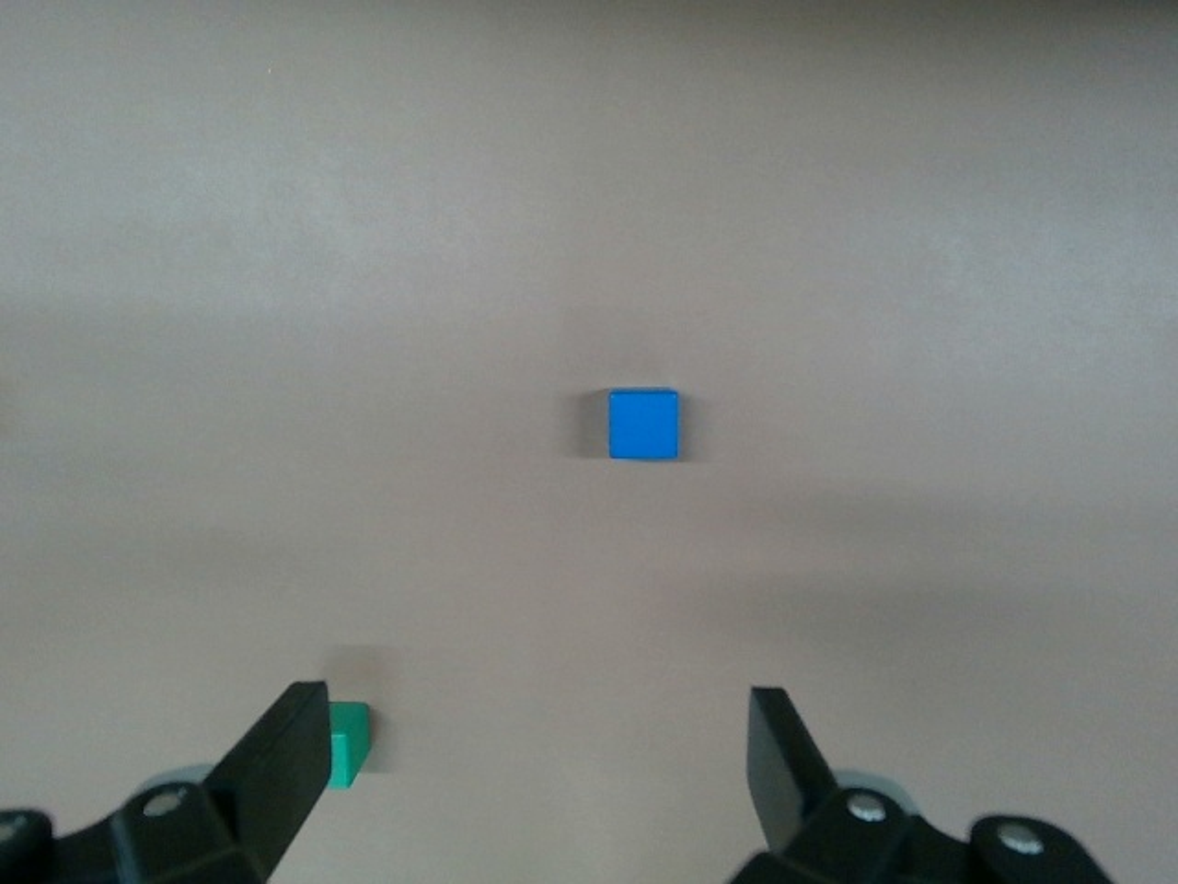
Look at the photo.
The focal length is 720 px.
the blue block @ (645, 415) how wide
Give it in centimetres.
Probably around 4.9 cm.
